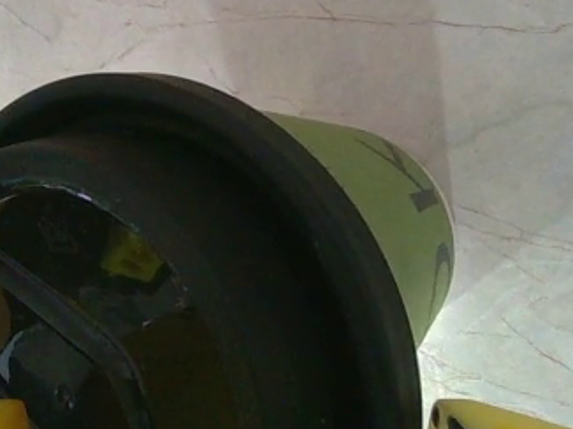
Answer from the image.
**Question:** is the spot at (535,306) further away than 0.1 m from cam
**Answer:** yes

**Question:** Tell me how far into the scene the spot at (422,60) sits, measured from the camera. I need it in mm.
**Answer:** 192 mm

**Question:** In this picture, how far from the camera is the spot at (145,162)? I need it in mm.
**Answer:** 97 mm

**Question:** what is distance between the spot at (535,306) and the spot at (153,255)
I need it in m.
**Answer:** 0.127 m

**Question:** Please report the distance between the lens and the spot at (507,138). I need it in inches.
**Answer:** 7.3 in

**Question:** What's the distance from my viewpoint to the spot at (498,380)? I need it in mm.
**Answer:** 196 mm

